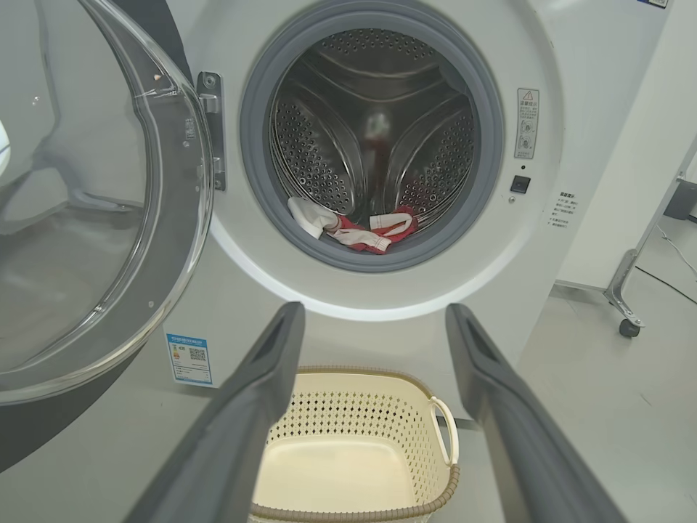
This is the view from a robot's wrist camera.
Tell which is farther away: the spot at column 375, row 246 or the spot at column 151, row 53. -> spot at column 375, row 246
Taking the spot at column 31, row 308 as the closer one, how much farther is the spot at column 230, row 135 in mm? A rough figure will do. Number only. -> 184
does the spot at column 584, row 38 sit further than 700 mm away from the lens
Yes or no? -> No.
